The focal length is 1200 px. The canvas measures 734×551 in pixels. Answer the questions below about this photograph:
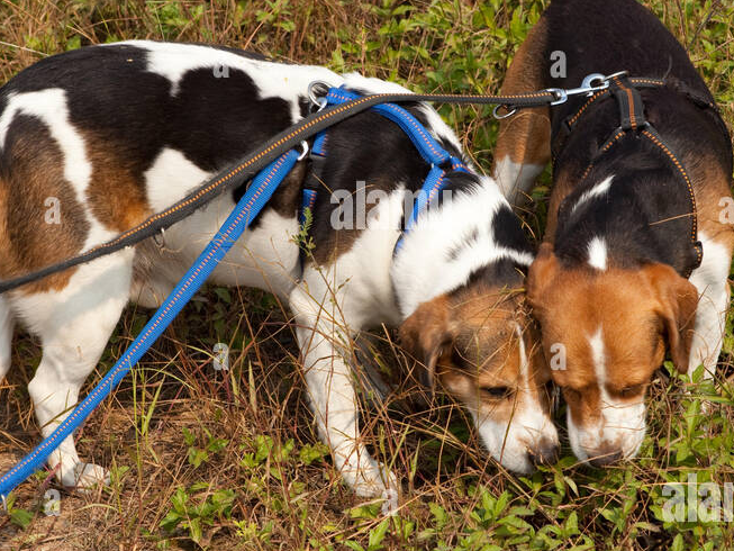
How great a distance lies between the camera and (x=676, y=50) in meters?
4.51

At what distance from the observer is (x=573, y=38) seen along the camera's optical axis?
4512mm

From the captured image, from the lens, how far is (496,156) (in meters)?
4.85

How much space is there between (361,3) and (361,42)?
0.82 feet

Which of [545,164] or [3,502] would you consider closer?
[3,502]

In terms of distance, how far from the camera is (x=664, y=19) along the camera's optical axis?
5.17 meters

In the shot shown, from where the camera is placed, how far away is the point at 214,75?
4.05 m

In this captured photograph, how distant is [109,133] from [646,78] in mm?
1908

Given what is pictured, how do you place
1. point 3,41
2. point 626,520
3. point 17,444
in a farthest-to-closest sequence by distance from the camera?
1. point 3,41
2. point 17,444
3. point 626,520

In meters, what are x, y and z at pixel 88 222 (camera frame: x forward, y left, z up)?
(3.89, 0.90, 0.17)

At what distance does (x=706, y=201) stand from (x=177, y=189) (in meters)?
1.77

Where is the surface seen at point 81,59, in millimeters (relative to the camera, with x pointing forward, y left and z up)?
(4017, 951, 721)

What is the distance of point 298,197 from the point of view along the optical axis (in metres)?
4.03

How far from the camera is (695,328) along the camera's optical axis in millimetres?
3992

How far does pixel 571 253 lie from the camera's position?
3.61 metres

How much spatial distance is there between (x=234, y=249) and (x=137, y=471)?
0.82 metres

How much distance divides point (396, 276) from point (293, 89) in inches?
29.9

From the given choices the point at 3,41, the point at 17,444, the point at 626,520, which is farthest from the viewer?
the point at 3,41

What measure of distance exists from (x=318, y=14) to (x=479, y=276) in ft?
7.25

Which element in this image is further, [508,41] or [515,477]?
[508,41]

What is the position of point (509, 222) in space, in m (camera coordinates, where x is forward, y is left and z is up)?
(3.92, -0.47, 0.17)

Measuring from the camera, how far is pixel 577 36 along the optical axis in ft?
14.8

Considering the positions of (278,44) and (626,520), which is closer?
(626,520)
